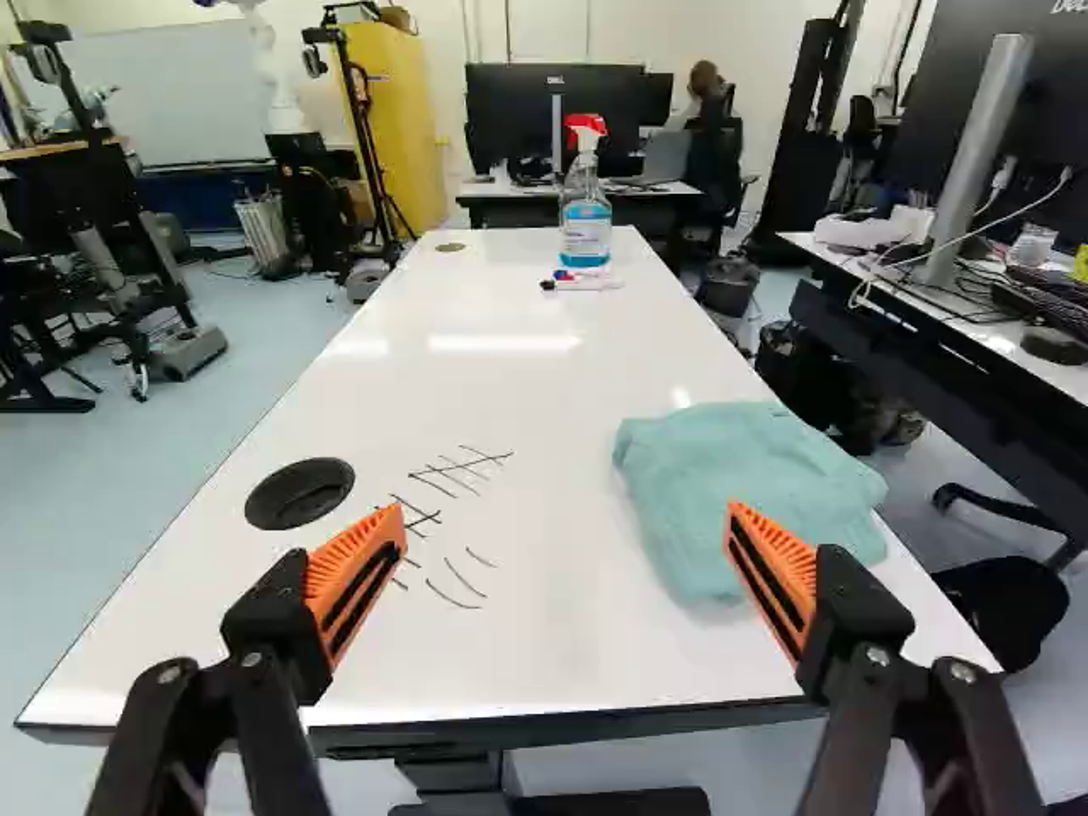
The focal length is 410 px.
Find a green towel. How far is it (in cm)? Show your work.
Pixel: (697, 459)
Opposite edges: (638, 518), (871, 469)
Size in the image = √((871 − 638)² + (518 − 469)²) = 238 px
Actual size ≈ 19.0 cm
Depth = focal length × actual size ÷ size in the image = 410 × 19.0 ÷ 238 = 32.7 cm
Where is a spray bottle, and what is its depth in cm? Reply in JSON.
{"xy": [587, 211], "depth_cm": 82.3}
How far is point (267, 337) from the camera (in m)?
2.378
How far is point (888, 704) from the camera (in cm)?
9.3
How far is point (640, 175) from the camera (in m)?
2.279
